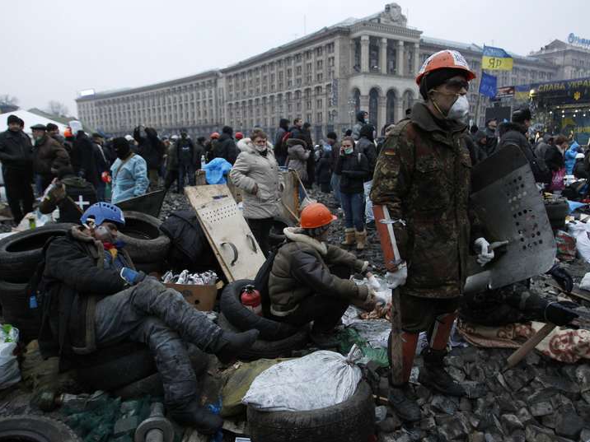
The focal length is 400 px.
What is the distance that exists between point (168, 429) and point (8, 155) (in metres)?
7.39

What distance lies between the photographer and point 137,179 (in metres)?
6.21

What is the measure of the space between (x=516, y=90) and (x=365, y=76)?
3727 cm

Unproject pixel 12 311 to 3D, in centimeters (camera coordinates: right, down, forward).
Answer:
(-245, 79, 350)

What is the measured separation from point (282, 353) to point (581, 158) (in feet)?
39.3

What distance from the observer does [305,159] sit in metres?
9.82

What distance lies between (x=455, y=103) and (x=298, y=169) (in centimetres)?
751

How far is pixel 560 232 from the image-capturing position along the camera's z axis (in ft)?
20.6

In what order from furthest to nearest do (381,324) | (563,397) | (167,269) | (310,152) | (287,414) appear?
(310,152), (167,269), (381,324), (563,397), (287,414)

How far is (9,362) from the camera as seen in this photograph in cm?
312

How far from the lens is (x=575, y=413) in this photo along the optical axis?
2.74 metres

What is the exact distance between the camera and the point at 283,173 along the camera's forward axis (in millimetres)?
8257

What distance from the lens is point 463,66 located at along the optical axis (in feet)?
7.90

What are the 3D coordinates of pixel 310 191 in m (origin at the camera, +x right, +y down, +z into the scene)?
(0.51, -0.99, 13.18)

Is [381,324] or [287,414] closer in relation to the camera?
[287,414]

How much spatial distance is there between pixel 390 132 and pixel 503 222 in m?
1.33

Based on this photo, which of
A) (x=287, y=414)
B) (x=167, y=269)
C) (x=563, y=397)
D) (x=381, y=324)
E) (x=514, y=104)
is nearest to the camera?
(x=287, y=414)

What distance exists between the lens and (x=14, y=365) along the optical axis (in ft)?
10.4

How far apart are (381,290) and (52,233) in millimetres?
3488

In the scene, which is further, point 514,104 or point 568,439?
point 514,104

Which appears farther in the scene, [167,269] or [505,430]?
[167,269]

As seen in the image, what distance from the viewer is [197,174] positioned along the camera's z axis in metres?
10.7

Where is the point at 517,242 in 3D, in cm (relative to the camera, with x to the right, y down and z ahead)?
(171, 17, 302)
